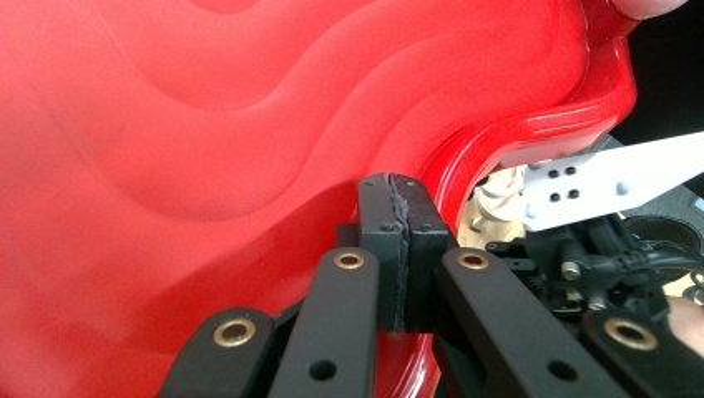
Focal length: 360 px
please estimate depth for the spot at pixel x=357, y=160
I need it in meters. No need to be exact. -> around 0.11 m
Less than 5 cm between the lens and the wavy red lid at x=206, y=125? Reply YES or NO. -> NO
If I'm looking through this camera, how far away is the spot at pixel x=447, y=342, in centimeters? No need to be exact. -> around 7 cm
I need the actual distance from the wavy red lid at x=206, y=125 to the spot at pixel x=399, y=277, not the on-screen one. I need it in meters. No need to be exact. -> around 0.06 m
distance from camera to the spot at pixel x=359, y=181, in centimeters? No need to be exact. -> around 10 cm
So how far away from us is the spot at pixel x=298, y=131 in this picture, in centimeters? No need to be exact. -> around 11 cm
